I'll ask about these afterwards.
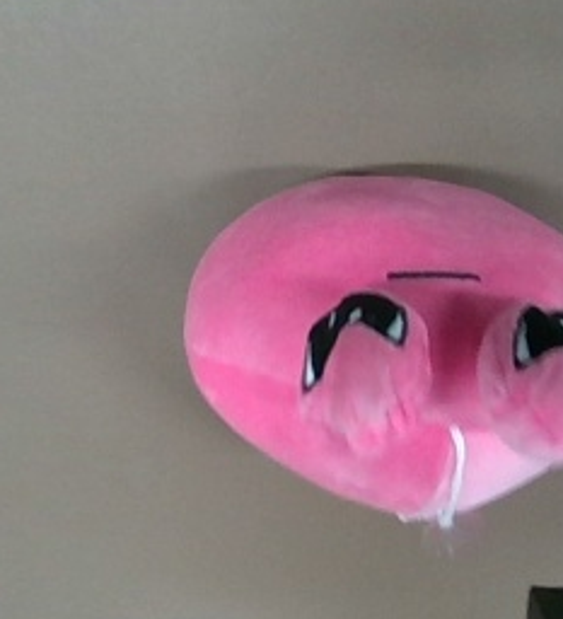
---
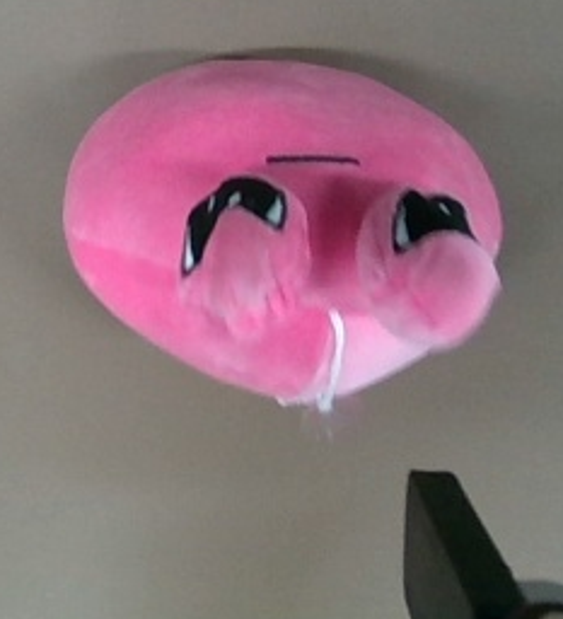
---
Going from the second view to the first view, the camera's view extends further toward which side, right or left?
Left
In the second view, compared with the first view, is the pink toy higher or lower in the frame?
Higher
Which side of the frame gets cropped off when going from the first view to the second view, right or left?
Left
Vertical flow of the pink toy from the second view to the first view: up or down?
Down
